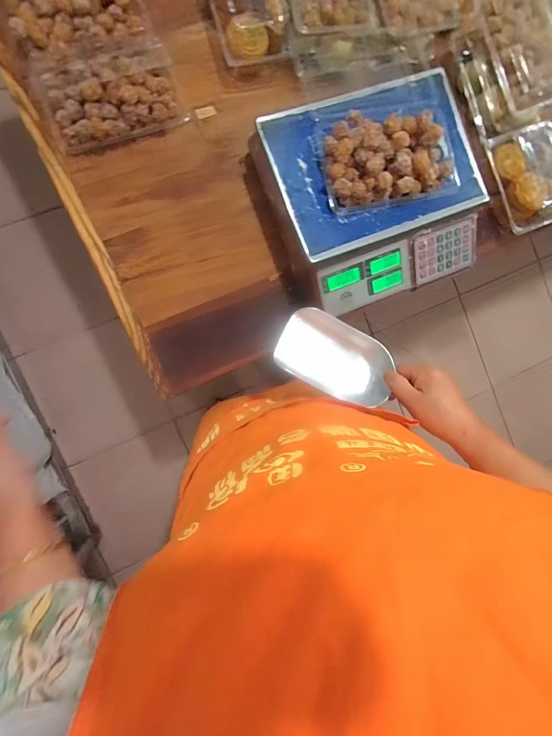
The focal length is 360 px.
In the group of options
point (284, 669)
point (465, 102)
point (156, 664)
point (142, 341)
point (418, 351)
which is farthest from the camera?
point (418, 351)

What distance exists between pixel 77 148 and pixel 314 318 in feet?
1.552

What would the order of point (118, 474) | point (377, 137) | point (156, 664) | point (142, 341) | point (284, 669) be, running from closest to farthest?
point (284, 669) → point (156, 664) → point (377, 137) → point (142, 341) → point (118, 474)

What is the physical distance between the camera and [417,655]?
11.9 cm

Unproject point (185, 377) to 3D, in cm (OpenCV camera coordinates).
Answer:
(-15.9, 1.6, 62.5)

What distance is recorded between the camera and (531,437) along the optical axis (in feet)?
5.015

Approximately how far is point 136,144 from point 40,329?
33.87 inches

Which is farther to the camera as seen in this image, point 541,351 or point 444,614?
point 541,351

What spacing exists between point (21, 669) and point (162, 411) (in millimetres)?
953

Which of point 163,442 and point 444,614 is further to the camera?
point 163,442

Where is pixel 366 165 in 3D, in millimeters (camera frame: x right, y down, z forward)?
(129, -289, 507)

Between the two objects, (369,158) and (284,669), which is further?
(369,158)

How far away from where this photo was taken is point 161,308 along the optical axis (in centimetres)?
62.4

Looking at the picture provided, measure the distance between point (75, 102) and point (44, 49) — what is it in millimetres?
83

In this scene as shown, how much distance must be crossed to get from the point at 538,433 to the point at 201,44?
5.781ft

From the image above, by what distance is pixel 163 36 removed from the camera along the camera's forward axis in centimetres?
56.0

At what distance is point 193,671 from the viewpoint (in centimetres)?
14.2

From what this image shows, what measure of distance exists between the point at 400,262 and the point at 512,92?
35.2 centimetres

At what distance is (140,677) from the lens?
0.149 metres

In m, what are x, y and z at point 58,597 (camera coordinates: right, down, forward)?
(-0.202, 0.212, 0.329)

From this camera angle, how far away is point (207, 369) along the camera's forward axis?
0.641 metres

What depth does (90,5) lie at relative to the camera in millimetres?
525

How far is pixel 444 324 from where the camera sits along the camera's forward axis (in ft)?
4.640
